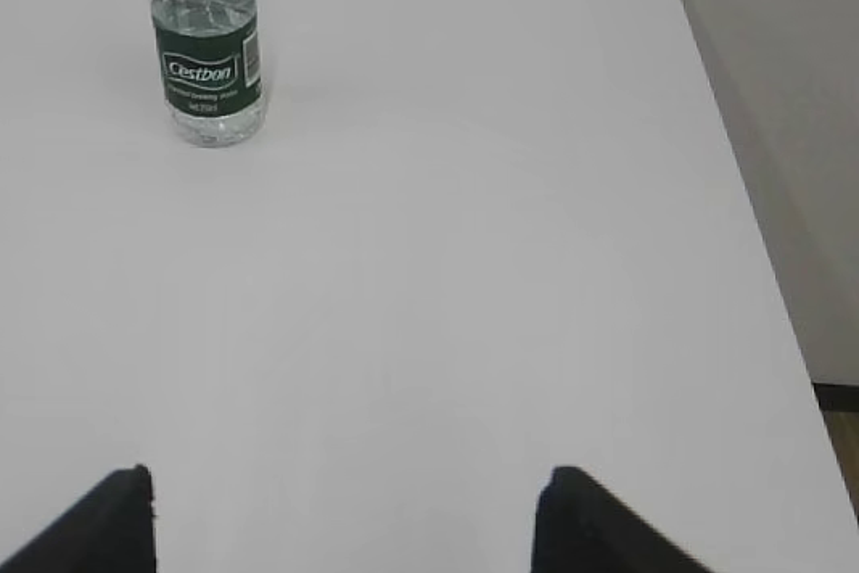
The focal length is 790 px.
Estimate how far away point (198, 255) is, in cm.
42.4
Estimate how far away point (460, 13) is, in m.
0.576
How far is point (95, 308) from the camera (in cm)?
39.9
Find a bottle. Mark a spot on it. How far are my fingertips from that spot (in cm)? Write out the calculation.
Where the fingertips would meet: at (340, 496), depth ≈ 12.1 cm
Bottle: at (206, 58), depth ≈ 42.5 cm
Ahead = object depth - fingertip depth = 42.5 - 12.1 = 30.4 cm
Right of the fingertips ≈ -7.5 cm
Down from the fingertips ≈ -17.2 cm
Total distance = √(ahead² + right² + down²) = √(30.4² + (-7.5)² + (-17.2)²) = 35.7 cm
